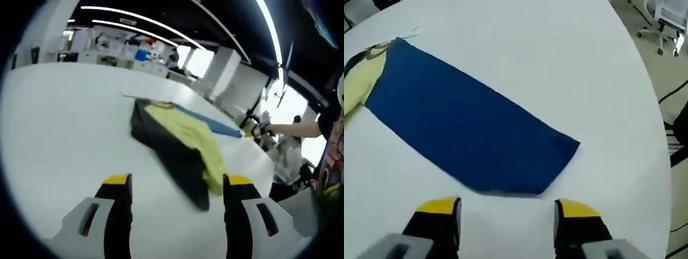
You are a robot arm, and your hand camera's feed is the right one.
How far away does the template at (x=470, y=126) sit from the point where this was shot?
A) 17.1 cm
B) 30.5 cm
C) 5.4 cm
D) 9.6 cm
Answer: A
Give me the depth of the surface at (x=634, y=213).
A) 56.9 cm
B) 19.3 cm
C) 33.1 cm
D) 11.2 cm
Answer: D
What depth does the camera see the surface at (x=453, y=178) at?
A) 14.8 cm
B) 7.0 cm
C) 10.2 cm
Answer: A
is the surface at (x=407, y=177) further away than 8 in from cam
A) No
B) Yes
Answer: A
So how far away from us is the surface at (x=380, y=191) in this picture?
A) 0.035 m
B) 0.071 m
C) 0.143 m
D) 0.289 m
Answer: C
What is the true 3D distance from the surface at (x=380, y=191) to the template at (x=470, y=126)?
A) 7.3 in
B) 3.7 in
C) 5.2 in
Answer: C
